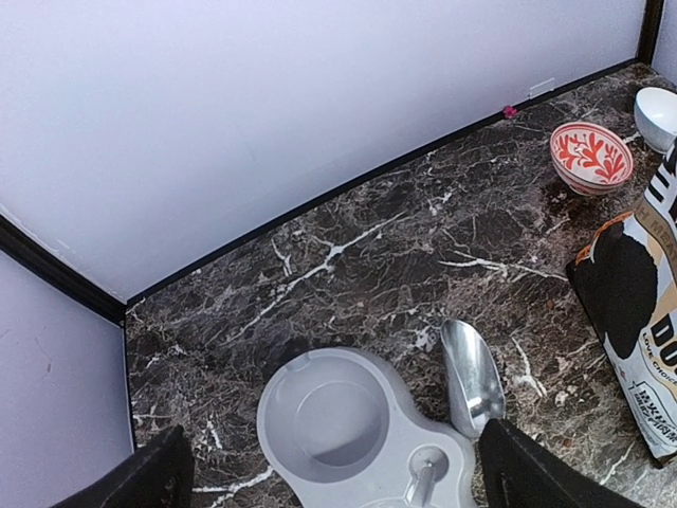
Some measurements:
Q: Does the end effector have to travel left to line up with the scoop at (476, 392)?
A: No.
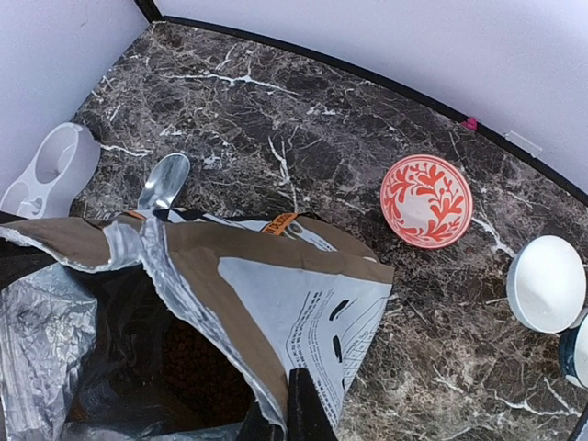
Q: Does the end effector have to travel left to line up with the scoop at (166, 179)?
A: Yes.
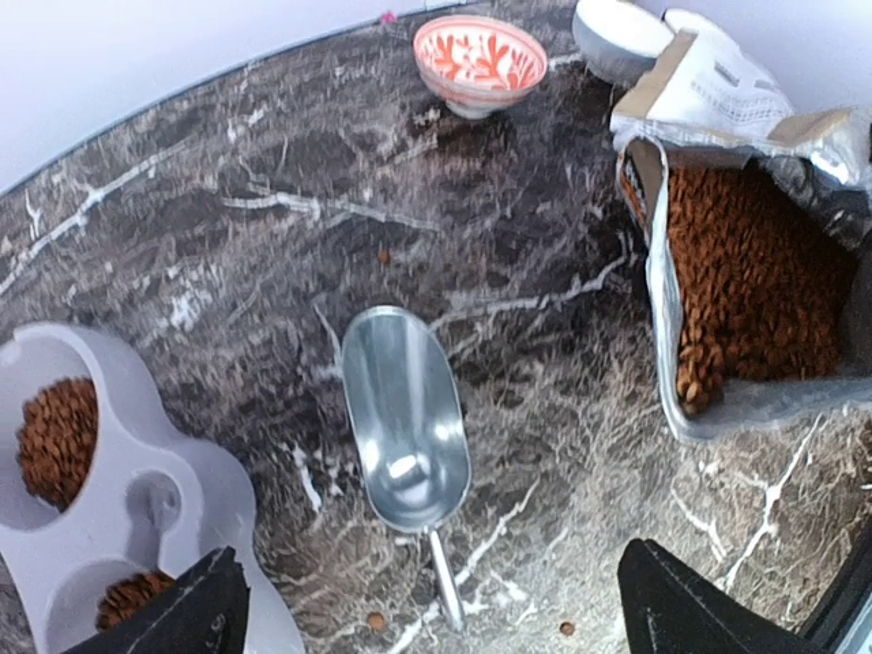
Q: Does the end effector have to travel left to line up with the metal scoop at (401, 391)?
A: Yes.
